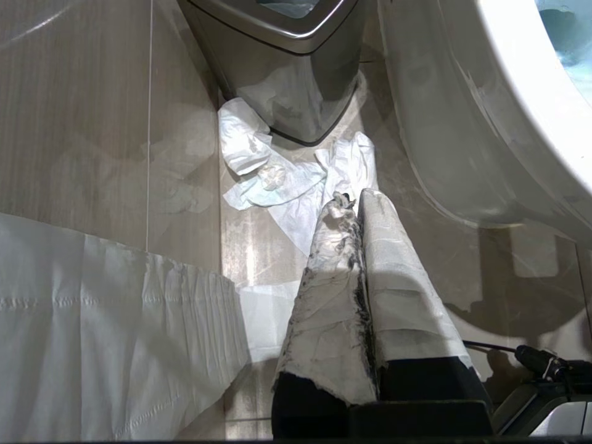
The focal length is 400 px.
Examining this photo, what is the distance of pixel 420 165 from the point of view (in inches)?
26.02

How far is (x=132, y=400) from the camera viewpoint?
0.589ft

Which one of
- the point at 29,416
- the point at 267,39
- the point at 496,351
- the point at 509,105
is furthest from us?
the point at 496,351

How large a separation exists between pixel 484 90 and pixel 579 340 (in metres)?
0.567

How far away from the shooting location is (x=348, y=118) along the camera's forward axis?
716 millimetres

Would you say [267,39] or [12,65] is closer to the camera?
[12,65]

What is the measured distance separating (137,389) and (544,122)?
25.1 centimetres

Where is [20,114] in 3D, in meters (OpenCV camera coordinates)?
(-0.180, -0.070, 0.269)

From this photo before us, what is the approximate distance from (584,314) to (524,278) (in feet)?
0.362

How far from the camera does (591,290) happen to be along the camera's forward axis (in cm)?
63.0

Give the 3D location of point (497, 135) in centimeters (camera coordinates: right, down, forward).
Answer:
(13.3, -5.7, 25.7)

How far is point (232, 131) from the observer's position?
0.586m

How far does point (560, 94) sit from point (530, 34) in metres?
0.040

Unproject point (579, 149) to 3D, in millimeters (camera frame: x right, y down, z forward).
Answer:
(156, -40, 210)

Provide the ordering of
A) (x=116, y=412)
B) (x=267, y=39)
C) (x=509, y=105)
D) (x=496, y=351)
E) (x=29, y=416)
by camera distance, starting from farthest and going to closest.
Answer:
(x=496, y=351), (x=267, y=39), (x=509, y=105), (x=116, y=412), (x=29, y=416)

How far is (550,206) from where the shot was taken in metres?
0.253

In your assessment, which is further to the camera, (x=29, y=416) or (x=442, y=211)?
(x=442, y=211)

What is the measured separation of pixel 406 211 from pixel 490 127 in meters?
0.426

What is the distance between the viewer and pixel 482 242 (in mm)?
662

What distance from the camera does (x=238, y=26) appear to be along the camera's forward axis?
1.491 ft

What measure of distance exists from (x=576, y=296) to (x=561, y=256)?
6.9 cm

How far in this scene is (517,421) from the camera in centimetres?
39.9

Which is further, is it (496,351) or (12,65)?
(496,351)
